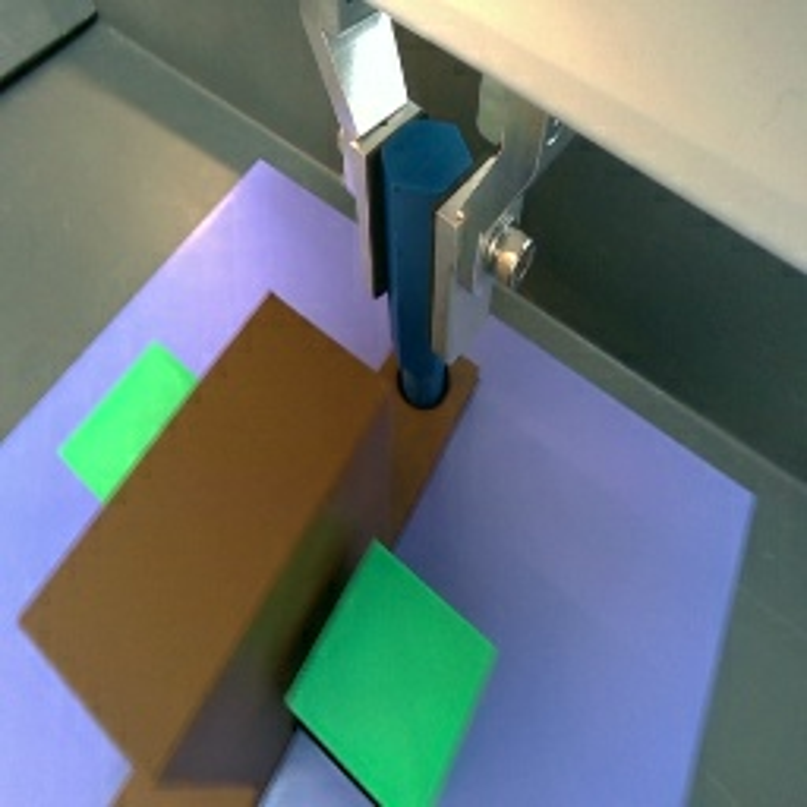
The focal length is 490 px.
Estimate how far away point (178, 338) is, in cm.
19.1
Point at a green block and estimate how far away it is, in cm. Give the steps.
Pixel: (392, 682)
Edge pixels: (320, 641), (467, 721)
Apparent size = √((467 - 320)² + (721 - 641)²) = 167 px
Real size ≈ 3.0 cm
Distance = focal length · real size / apparent size = 490 · 3.0 / 167 = 8.8 cm
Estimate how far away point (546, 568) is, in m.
0.159
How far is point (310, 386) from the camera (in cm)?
9.3
